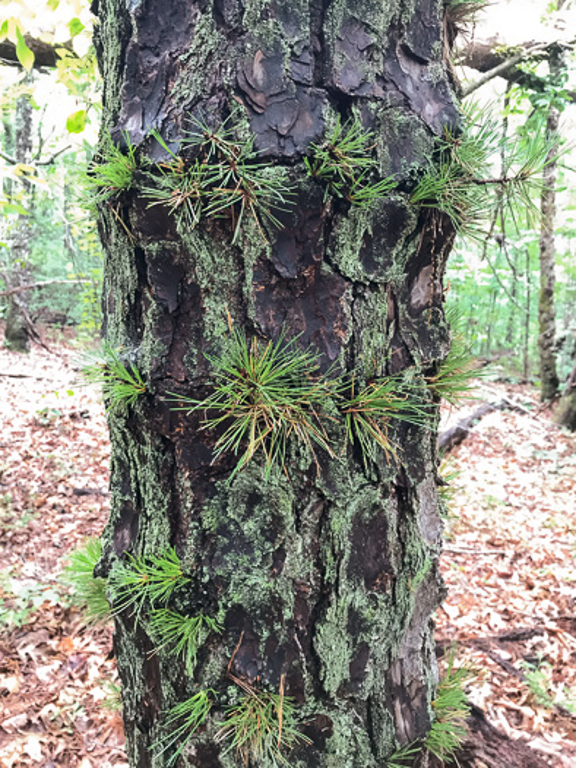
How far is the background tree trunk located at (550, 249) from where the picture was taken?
13.8ft.
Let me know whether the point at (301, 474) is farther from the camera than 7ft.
No.
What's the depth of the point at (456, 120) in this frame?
4.0ft.
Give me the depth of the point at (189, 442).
3.9ft.
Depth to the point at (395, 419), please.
4.0ft.
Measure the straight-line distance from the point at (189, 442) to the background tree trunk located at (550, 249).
12.0ft.
